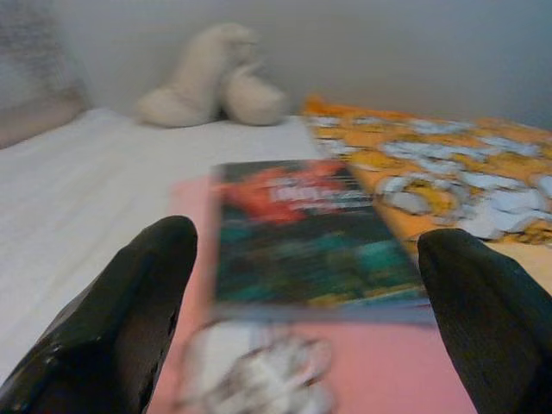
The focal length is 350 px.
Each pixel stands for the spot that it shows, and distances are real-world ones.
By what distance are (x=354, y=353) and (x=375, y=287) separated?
0.052 m

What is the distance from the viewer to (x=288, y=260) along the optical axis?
25.3 cm

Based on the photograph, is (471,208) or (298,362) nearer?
(298,362)

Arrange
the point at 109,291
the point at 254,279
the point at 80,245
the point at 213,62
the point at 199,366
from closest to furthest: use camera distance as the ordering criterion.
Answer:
the point at 109,291 < the point at 199,366 < the point at 254,279 < the point at 80,245 < the point at 213,62

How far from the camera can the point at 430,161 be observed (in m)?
0.817

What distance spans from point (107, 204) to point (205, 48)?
633 millimetres

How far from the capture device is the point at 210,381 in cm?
17.4

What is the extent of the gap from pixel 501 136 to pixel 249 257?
1073 mm

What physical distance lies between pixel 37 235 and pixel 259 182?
0.367m

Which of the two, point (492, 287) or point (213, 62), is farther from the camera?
point (213, 62)

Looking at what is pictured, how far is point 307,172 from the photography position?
37.4 centimetres

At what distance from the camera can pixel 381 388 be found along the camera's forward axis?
18.4 centimetres

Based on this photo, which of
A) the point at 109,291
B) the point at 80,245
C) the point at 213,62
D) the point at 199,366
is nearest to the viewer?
the point at 109,291

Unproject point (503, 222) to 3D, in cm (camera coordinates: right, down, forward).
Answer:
(35.4, 2.1, 55.1)

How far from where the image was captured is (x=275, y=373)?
0.180m

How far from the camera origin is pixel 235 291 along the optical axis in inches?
8.77

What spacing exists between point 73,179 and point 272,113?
0.585 metres

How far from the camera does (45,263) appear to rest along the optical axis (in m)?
0.446

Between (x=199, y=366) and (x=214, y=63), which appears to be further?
(x=214, y=63)

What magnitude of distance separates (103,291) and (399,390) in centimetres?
17.4

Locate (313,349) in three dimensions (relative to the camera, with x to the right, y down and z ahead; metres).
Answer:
(0.019, 0.078, 0.194)

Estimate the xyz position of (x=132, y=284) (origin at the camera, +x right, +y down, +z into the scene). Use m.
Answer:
(-0.027, 0.014, 0.066)

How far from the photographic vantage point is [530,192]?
664 mm
